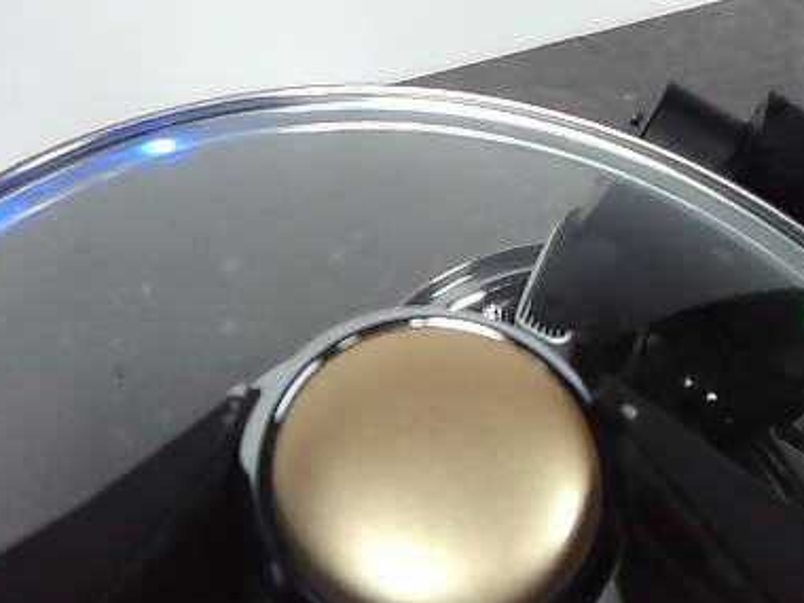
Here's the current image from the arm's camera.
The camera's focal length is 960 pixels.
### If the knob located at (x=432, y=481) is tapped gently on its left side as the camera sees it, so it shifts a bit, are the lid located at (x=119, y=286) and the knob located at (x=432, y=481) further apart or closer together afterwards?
Further apart.

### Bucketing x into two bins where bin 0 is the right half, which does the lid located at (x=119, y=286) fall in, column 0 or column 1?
Column 1.

